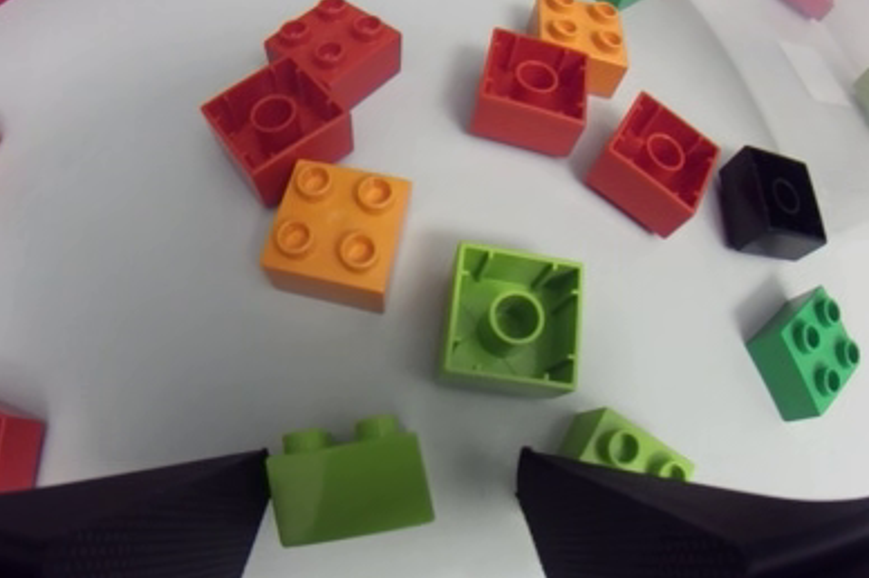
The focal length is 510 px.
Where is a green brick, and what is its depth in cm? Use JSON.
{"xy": [350, 485], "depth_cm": 9.7}
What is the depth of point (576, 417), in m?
0.130
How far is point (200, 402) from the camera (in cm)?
13.1
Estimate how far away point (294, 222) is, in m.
0.119
